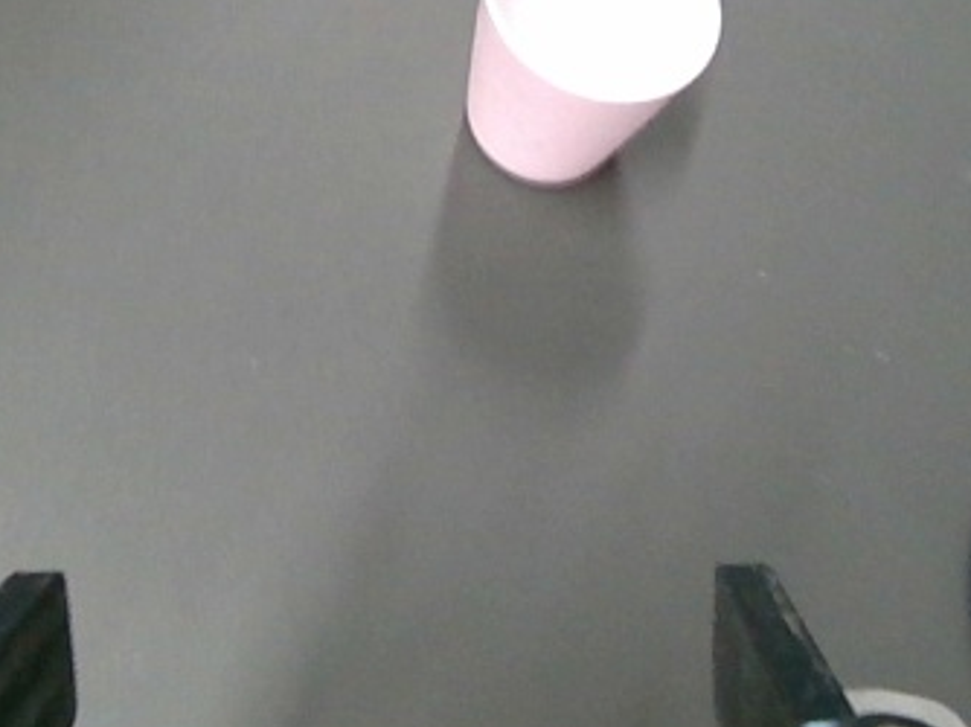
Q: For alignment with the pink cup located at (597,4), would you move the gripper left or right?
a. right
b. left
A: a. right
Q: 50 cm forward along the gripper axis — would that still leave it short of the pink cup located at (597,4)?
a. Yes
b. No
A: b. No
